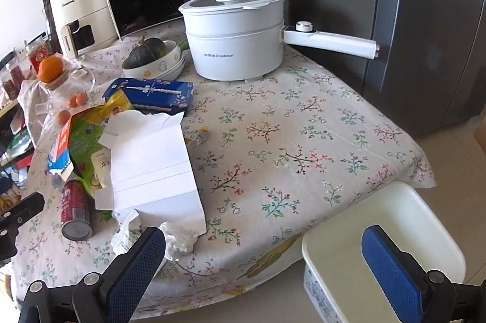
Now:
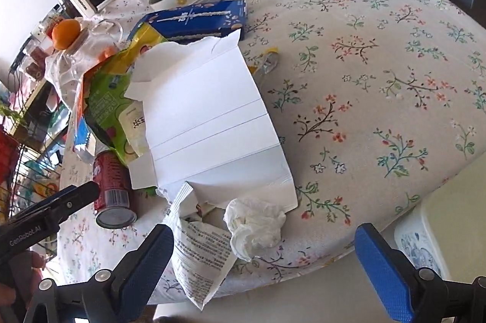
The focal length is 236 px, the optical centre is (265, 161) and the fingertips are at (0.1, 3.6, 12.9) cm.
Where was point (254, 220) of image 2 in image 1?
[176, 235]
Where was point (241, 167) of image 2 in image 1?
[171, 203]
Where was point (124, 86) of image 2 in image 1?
[97, 134]
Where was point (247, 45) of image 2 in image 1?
[188, 121]
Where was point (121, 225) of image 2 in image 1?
[78, 239]
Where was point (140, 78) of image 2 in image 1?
[111, 132]
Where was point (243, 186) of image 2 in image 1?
[172, 216]
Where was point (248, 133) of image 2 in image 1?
[178, 181]
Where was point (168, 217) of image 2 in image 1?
[117, 234]
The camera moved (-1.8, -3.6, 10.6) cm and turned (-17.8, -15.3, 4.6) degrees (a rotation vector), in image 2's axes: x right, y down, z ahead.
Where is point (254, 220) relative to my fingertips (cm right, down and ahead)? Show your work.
Match in image 1: (176, 235)
Lens distortion: too large to triangulate
Depth ≈ 16.9 cm
Right of the camera ≈ -0.8 cm
Down from the camera ≈ 4.4 cm
Offset = (right, down, depth) - fingertips = (-0.8, 4.4, 16.9) - (0.1, 3.6, 12.9) = (-0.9, 0.8, 4.0) cm
Would the fingertips close on that exact spot? no
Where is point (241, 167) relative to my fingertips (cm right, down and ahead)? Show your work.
Match in image 1: (171, 203)
Lens distortion: too large to triangulate
Depth ≈ 18.9 cm
Right of the camera = (x - centre x) * depth / focal length = (241 - 265) * 18.9 / 236 = -1.9 cm
Down from the camera = (y - centre y) * depth / focal length = (167 - 161) * 18.9 / 236 = 0.5 cm
Offset = (right, down, depth) - fingertips = (-1.9, 0.5, 18.9) - (0.1, 3.6, 12.9) = (-2.0, -3.1, 6.0) cm
Would the fingertips close on that exact spot? no
